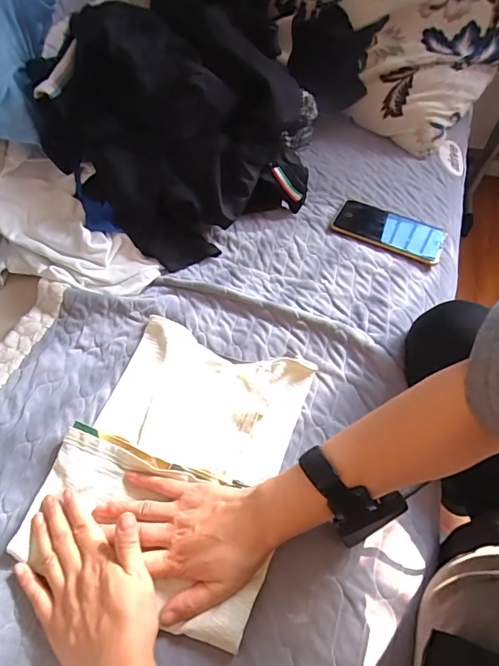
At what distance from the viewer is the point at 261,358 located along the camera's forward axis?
54.8 centimetres

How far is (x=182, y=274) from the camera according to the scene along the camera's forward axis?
617 millimetres

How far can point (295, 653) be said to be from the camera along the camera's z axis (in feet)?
1.239

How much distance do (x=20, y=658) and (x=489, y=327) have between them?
48.2 centimetres

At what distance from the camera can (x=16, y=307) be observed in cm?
58.0

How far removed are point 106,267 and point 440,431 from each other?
472 mm

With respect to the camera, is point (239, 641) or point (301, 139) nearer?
point (239, 641)

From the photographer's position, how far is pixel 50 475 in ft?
1.431

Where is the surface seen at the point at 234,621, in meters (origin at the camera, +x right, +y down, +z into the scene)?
(-0.014, 0.251, 0.374)

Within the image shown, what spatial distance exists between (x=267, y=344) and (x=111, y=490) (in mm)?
254

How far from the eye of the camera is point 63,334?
21.90 inches

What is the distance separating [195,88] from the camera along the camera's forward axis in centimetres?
58.2

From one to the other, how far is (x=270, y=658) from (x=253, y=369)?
11.17 inches

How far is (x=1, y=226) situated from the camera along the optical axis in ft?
1.981

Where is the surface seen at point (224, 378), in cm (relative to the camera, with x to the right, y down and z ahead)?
(-3.1, 5.6, 52.1)

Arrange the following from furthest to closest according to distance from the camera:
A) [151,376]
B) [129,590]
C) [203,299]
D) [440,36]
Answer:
1. [440,36]
2. [203,299]
3. [151,376]
4. [129,590]

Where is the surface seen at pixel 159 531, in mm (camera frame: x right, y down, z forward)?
(-87, 189, 405)

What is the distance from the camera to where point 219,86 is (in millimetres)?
617

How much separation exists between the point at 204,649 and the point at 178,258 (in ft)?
1.528

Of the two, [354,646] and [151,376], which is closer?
[354,646]

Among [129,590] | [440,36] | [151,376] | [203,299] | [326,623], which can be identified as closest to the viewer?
[129,590]

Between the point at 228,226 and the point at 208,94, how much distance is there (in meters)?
0.185

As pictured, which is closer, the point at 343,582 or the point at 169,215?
the point at 343,582
